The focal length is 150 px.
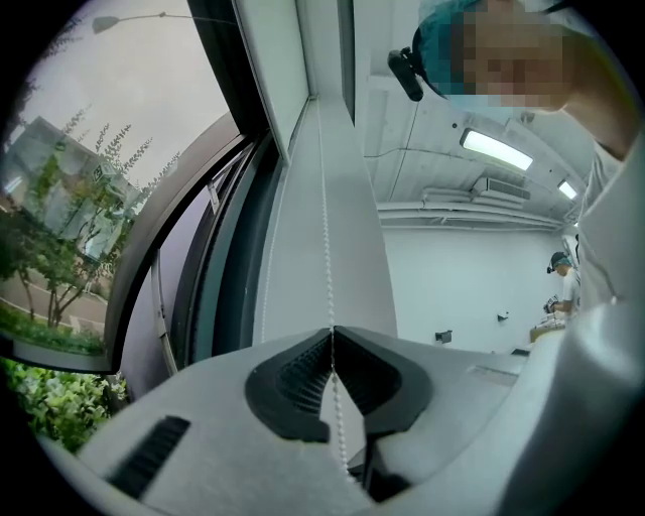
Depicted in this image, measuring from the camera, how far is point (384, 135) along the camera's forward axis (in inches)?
44.27

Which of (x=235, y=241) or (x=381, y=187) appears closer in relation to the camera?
(x=235, y=241)

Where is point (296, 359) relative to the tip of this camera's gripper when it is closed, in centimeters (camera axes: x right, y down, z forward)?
(-2.2, -0.1, -4.1)

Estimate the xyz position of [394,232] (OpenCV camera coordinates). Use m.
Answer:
(0.911, -0.328, 1.874)

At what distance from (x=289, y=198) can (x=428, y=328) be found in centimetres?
188.3

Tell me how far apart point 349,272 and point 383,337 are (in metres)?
0.161

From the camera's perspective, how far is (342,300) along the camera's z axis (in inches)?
9.01

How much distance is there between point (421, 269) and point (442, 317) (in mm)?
630

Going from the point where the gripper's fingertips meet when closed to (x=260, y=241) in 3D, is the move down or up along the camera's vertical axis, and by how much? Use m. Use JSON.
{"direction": "up", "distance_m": 0.083}

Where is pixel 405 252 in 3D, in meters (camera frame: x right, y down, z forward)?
(1.005, -0.060, 1.762)

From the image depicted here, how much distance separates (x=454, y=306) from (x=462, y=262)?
0.643 m

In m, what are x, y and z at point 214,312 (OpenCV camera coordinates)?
(-0.159, 0.080, 0.182)

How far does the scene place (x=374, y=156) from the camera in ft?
4.386

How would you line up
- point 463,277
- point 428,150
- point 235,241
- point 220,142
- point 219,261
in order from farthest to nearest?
point 463,277
point 428,150
point 220,142
point 235,241
point 219,261

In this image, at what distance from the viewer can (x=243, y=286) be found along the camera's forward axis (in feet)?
0.712

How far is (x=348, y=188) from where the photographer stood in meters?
0.320

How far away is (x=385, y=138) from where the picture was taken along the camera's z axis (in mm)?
1148

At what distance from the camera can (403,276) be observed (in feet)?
5.419

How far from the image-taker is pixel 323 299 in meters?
0.233

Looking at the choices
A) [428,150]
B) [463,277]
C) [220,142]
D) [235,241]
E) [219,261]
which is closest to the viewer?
[219,261]

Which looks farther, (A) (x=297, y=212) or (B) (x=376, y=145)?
(B) (x=376, y=145)

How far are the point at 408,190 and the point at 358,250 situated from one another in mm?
1973

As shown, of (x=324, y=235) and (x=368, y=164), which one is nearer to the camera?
(x=324, y=235)

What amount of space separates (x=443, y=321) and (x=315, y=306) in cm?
193.6

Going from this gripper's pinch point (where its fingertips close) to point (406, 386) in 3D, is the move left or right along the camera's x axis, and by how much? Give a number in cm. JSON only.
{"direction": "right", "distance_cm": 2.3}

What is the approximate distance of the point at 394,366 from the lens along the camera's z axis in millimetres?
56

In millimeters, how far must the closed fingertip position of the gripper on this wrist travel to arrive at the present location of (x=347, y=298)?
123
